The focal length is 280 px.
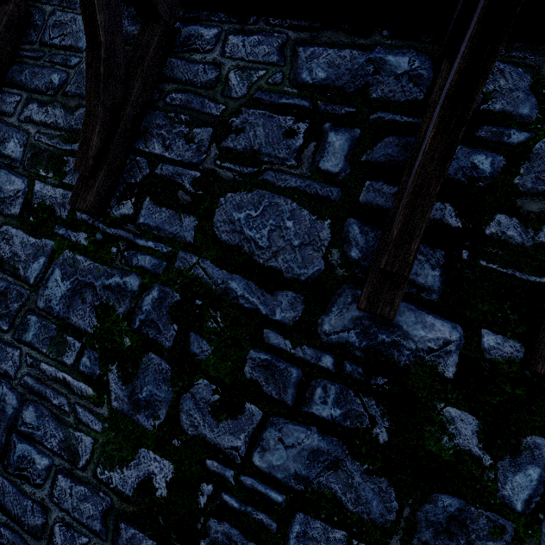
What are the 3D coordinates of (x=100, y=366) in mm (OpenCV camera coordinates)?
(-1262, 688, 2020)

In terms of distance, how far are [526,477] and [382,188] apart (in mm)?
1718

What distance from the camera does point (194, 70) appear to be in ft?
7.18

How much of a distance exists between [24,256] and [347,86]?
2.87 metres

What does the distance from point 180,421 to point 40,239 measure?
189 centimetres

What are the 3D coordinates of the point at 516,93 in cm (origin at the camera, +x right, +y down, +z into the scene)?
(146, -107, 166)

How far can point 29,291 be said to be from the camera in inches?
88.7

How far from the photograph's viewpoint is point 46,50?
259 centimetres

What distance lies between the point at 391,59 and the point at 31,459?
12.5 ft

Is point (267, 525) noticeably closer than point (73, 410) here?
Yes

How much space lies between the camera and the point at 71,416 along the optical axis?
6.62 ft

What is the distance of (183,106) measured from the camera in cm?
217

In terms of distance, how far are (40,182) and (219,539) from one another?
3027mm

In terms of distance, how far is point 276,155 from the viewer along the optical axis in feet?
6.36

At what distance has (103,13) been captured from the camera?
1741 mm

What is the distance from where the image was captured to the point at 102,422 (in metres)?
1.96

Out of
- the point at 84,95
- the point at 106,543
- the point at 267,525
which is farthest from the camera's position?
the point at 84,95

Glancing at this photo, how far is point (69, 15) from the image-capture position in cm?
258

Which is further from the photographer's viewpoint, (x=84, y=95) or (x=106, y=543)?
(x=84, y=95)

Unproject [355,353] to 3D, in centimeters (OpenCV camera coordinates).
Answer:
(50, 49, 165)

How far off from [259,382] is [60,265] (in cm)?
185

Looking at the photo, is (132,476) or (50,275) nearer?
(132,476)

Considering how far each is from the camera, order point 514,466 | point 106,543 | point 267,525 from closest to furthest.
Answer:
point 514,466 → point 267,525 → point 106,543
